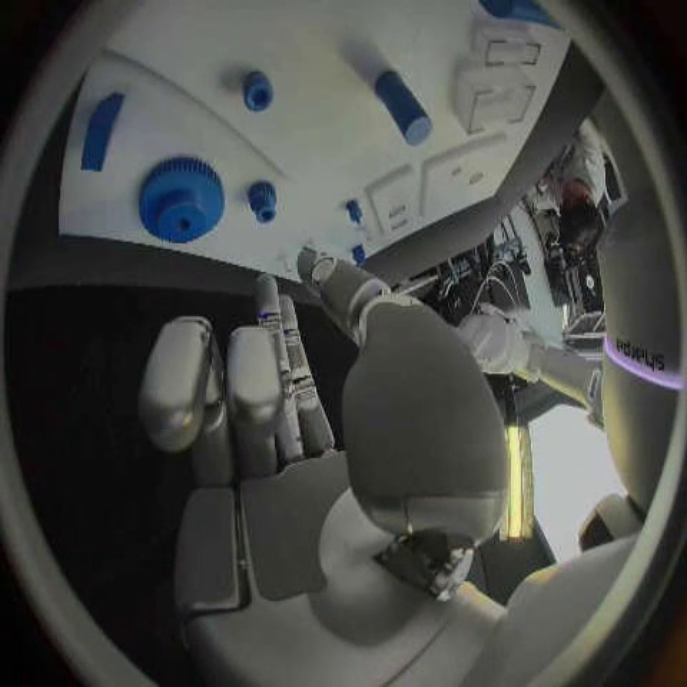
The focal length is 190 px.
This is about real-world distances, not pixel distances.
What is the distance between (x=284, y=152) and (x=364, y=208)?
12.1cm

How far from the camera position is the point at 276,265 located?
0.246 metres

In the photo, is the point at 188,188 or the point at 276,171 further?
the point at 276,171

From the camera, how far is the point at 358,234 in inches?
9.98

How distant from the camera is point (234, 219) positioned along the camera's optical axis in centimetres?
14.2

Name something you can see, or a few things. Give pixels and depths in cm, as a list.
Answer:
- blue gear (182, 198): 8.1 cm

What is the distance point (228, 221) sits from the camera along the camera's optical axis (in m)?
0.140

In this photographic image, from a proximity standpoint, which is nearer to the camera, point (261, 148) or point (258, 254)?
point (261, 148)

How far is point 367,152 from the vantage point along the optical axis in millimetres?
127

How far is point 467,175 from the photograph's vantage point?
6.82 inches

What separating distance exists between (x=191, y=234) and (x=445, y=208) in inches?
12.77

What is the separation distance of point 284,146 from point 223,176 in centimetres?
4.5

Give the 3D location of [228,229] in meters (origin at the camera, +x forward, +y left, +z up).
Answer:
(0.149, 0.100, 0.083)

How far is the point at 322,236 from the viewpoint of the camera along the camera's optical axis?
0.228 m

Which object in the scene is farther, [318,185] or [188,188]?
[318,185]

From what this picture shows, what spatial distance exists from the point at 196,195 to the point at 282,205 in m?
0.080

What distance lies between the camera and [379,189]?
171mm

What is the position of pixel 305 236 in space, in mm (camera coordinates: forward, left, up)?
(215, 39, 101)
